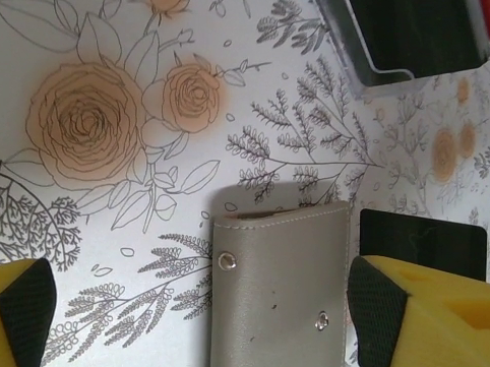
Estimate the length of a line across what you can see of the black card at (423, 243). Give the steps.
Real size ≈ 5.9 cm
Opposite edges: (359, 233), (486, 254)
Size in the image = √((486 − 359)² + (254 − 233)²) = 129 px
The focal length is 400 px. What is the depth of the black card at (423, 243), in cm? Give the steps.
Depth = focal length × real size ÷ size in the image = 400 × 5.9 ÷ 129 = 18.3 cm
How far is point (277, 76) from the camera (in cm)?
17.8
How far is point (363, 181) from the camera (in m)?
0.22
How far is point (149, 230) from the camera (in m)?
0.14
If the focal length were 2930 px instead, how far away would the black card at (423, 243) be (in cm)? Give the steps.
Depth = focal length × real size ÷ size in the image = 2930 × 5.9 ÷ 129 = 134.0 cm
